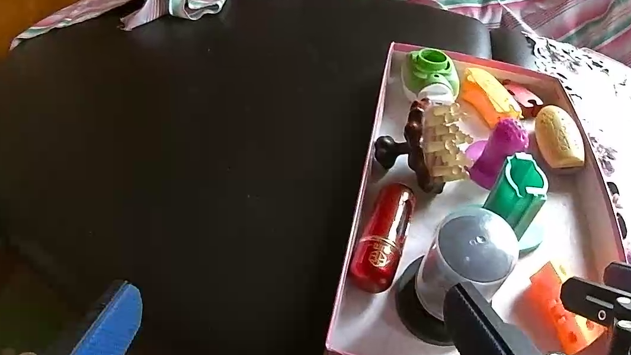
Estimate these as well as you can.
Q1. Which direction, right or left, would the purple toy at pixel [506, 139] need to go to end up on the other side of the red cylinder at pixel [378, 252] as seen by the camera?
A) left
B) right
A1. A

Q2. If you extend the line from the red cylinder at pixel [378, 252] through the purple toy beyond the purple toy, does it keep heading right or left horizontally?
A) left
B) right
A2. B

